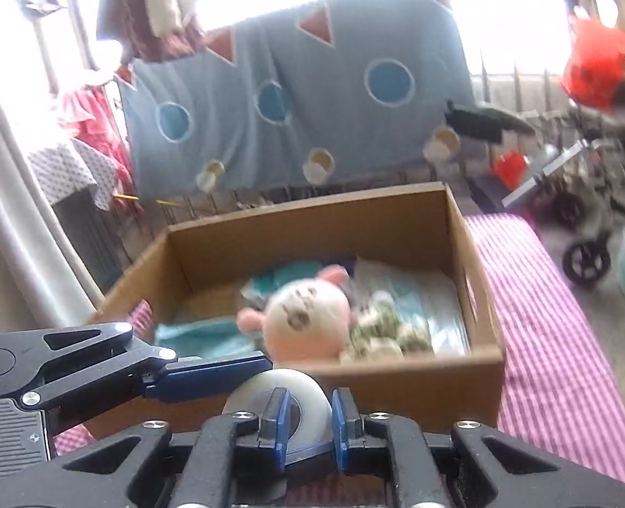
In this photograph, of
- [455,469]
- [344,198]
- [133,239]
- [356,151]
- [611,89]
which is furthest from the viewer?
[133,239]

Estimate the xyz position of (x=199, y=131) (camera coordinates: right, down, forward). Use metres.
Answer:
(-0.561, -0.626, 1.932)

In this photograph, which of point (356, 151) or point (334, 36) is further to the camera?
point (356, 151)

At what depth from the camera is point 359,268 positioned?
1.555ft

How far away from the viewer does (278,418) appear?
102 millimetres

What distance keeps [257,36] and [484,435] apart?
1.905m

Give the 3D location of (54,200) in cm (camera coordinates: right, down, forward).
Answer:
(-99.4, -23.6, 133.8)

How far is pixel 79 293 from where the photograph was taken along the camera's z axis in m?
1.229

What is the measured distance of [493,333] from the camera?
0.233 m

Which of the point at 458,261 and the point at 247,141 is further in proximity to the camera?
the point at 247,141

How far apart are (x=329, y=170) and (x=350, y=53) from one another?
0.567 meters

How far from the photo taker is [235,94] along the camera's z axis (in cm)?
180.9

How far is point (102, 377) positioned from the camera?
144 millimetres

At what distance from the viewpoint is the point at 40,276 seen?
1.082m

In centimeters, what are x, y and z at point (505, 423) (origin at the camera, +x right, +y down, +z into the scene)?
(16.3, 13.8, 29.2)

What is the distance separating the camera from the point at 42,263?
1.111 meters

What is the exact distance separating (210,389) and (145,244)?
7.118 feet

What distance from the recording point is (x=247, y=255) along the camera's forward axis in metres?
0.529

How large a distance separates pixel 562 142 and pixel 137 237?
2.157 meters

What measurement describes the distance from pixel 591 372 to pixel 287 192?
181.4cm

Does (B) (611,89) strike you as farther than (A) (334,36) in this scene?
No

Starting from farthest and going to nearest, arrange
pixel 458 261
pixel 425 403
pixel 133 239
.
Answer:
pixel 133 239 > pixel 458 261 > pixel 425 403

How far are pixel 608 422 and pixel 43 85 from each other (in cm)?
279.6
